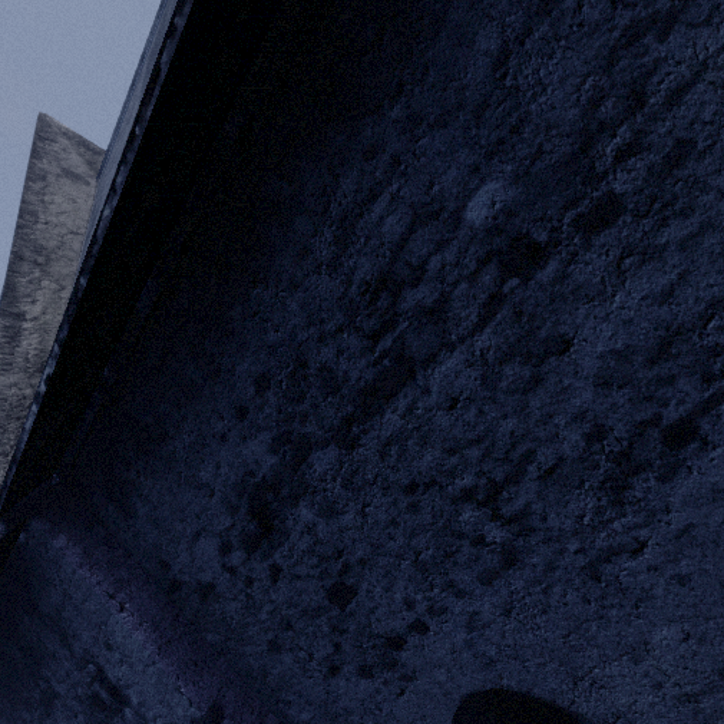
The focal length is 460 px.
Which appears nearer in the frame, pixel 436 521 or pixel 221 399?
pixel 436 521

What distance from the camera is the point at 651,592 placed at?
2.04m

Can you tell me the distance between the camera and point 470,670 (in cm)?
252

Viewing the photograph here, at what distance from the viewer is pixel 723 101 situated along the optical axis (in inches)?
65.1

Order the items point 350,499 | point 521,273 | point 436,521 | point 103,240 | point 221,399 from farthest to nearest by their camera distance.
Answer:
point 221,399 > point 350,499 > point 436,521 > point 103,240 > point 521,273

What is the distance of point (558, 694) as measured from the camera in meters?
2.33

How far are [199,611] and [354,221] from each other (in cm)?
305

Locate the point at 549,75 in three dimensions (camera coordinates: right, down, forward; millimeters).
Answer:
(731, -1101, 1856)

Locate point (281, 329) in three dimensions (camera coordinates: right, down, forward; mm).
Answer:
(-441, -172, 2582)

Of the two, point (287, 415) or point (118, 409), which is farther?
point (118, 409)

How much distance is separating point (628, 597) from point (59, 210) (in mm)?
7691

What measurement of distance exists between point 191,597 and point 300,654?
3.15ft

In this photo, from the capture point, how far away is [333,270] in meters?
2.39

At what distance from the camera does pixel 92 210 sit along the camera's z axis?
682 centimetres

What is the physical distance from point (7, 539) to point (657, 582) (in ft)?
13.8

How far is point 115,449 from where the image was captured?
337 cm

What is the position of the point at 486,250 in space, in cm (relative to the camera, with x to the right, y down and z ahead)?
(56, -49, 207)

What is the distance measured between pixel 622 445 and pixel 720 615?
0.91 m

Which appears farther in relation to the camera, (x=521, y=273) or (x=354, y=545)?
(x=354, y=545)

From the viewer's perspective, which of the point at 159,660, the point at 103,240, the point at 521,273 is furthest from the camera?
the point at 159,660

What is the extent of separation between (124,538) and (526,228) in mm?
3594

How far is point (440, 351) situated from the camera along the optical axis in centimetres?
224

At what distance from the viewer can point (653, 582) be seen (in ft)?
6.66
